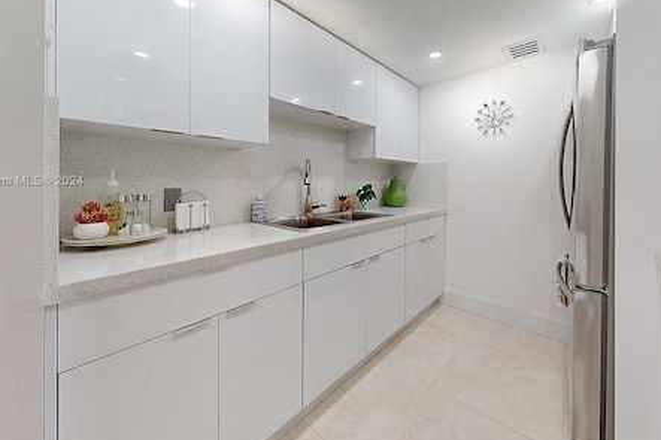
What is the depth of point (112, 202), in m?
1.188
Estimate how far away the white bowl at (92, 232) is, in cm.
102.7
